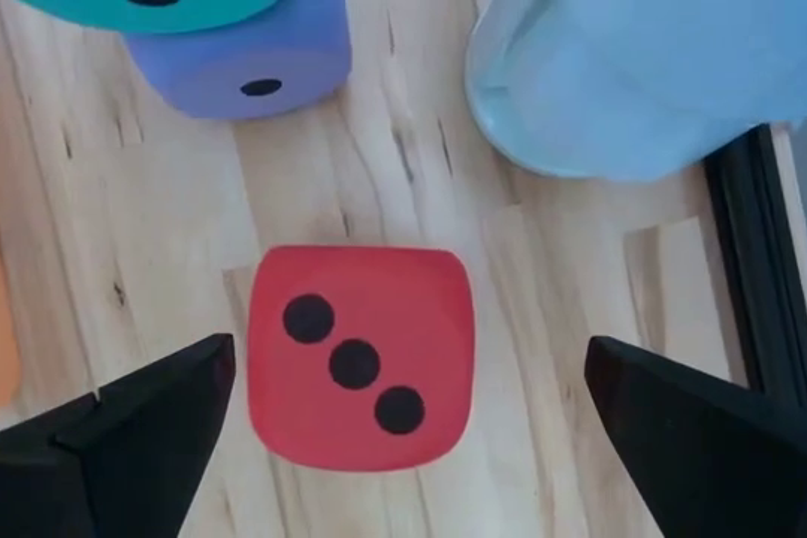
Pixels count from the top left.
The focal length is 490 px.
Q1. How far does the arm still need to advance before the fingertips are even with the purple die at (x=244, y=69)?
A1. About 10.1 centimeters along the axis.

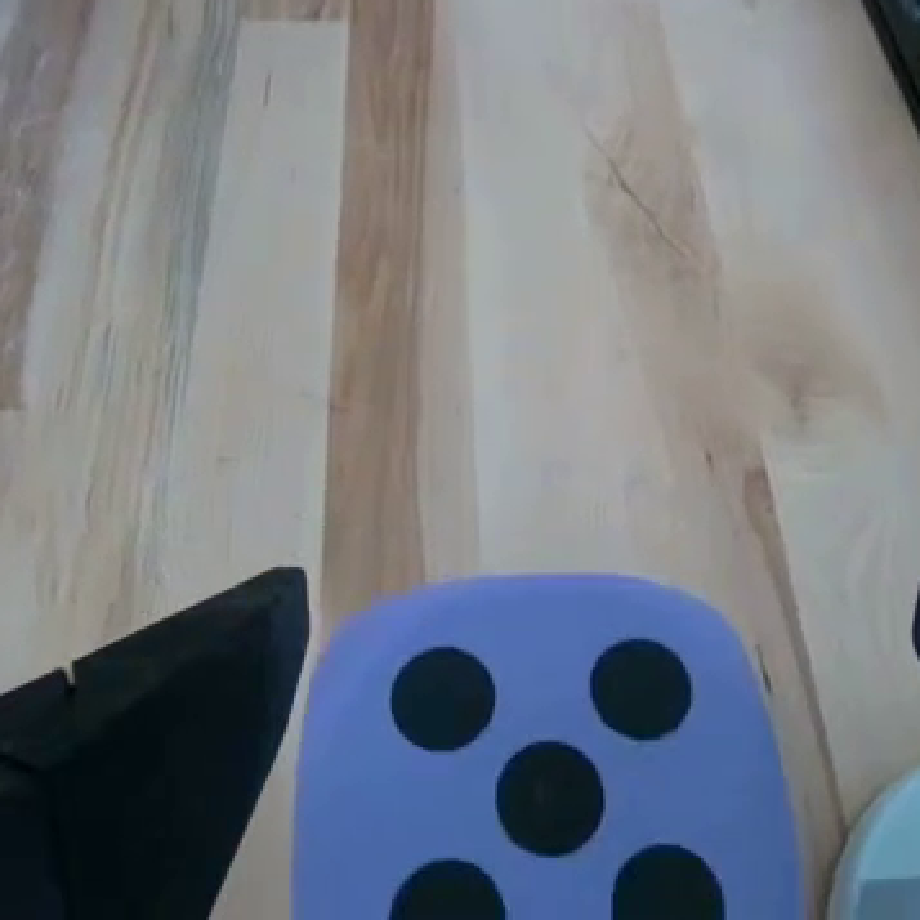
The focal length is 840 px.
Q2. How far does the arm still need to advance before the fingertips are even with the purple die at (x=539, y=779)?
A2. About 1.0 centimeters along the axis.

